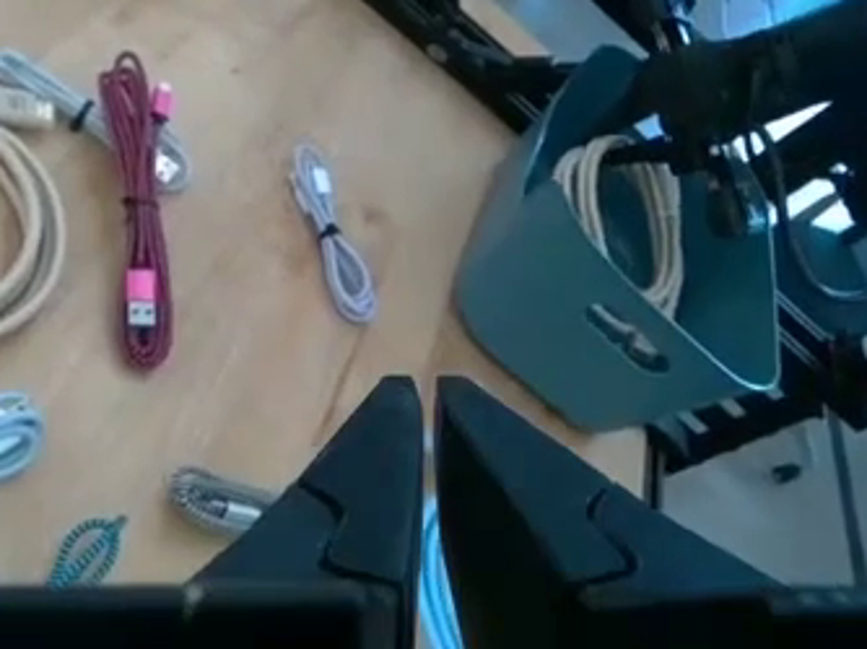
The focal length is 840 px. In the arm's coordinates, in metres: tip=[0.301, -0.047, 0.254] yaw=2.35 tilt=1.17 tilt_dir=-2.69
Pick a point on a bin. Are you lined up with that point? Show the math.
Bin: at (549, 276)
Going straight down, the gripper lands: below the image
Error right in the image ≈ 0.256 m
Error up in the image ≈ 0.255 m
Image right, in the arm's axes = (cos(yaw), sin(yaw)) = (cos(2.35), sin(2.35)) = (-0.703, 0.711)
Image up, in the arm's axes = (-sin(yaw), cos(yaw)) = (-0.711, -0.703)
Move = error right × image right + error up × image up = 0.256 × (-0.703, 0.711) + 0.255 × (-0.711, -0.703) = (-0.361, 0.003) m
Goal = tip + move = (0.301, -0.047) + (-0.361, 0.003) = (-0.060, -0.044) m
Distance to move = √((-0.361)² + 0.003²) = 0.361 m
Lined up (within 0.02 m)? 0.361 ≥ 0.02, so no
